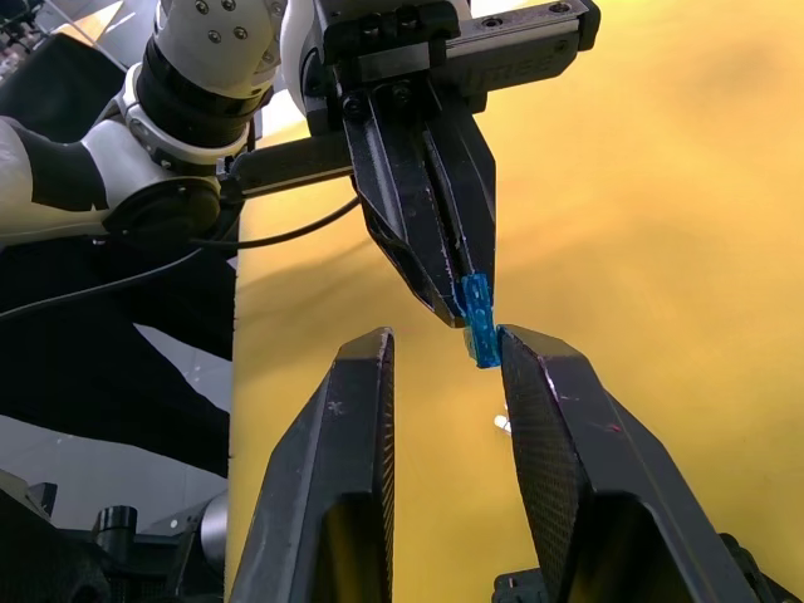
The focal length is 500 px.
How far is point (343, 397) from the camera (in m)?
0.070
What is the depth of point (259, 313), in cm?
37.4
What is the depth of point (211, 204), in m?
0.304
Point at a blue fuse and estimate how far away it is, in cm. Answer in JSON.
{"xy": [479, 333], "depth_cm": 9.9}
